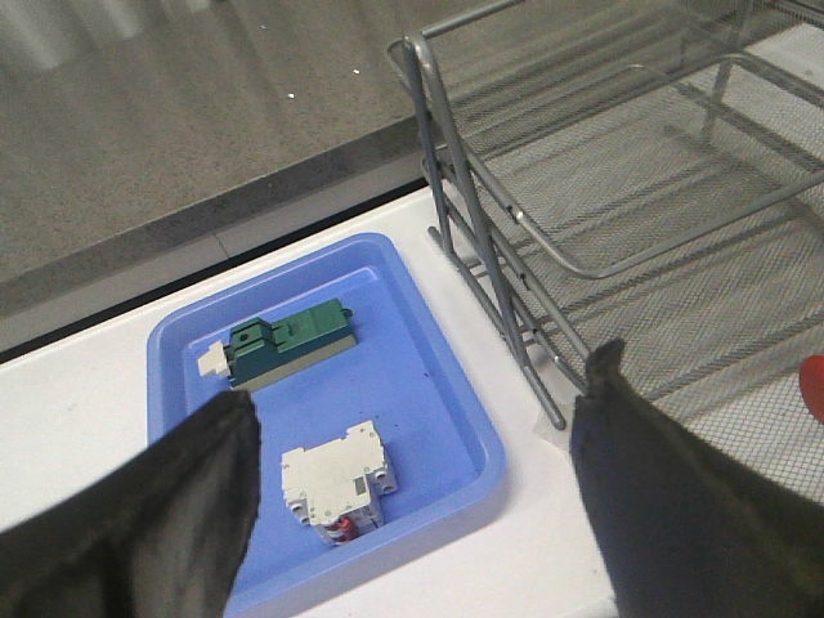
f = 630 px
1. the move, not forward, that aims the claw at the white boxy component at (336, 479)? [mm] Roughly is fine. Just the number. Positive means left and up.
(49, -210)
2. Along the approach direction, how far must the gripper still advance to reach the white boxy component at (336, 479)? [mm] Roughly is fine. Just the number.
269
